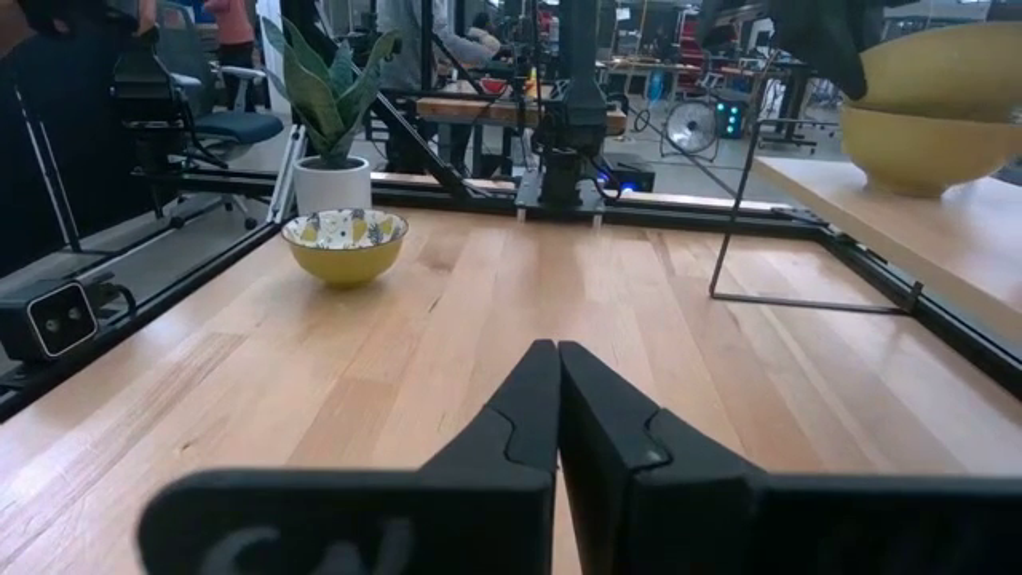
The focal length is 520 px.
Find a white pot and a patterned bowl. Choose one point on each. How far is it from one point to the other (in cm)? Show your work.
White pot: pixel (328, 189), depth ≈ 64.8 cm
Patterned bowl: pixel (342, 262), depth ≈ 50.3 cm
Gap in the image plane ≈ 11.8 cm
Depth gap = 64.8 - 50.3 = 14.5 cm
Total distance = √(gap in the image plane² + depth gap²) = √(11.8² + 14.5²) = 18.7 cm
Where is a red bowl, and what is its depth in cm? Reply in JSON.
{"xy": [491, 85], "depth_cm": 200.3}
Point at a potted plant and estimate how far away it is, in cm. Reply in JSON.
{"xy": [331, 95], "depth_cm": 60.8}
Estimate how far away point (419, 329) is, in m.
0.480
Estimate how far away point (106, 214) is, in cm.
225.4
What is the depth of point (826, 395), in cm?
42.8
